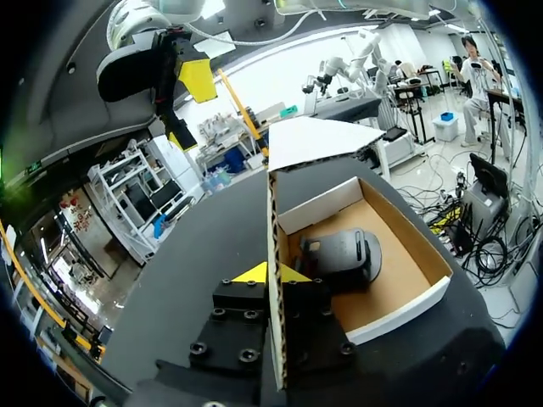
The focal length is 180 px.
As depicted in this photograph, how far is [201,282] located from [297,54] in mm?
5187

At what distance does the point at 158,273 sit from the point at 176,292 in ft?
0.522

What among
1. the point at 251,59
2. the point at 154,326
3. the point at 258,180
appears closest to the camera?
the point at 154,326

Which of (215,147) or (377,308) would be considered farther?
(215,147)

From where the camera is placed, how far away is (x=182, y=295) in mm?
260

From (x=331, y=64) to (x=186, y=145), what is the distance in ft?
4.470

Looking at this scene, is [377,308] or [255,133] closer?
[377,308]

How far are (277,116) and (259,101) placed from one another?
2.143ft

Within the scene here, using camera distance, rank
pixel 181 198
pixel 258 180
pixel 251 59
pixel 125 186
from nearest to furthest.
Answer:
1. pixel 258 180
2. pixel 181 198
3. pixel 125 186
4. pixel 251 59

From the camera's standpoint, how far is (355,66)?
949mm

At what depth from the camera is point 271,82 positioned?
393.2cm

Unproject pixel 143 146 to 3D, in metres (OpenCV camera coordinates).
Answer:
(-2.907, -1.191, 3.147)

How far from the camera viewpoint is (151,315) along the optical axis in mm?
238

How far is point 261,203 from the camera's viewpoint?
42.4cm

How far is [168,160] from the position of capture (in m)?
3.536

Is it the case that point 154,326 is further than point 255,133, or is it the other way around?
point 255,133

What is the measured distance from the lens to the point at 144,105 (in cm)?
333.2

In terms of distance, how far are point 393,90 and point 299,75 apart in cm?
330.0

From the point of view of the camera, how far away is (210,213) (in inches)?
21.65

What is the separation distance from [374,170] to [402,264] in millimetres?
1653

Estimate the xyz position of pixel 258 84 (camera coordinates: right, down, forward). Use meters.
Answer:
(-0.378, -2.980, 3.962)

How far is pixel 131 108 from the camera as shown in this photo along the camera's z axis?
2886mm

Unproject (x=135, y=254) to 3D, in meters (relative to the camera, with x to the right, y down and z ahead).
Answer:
(-2.512, 1.020, 2.447)
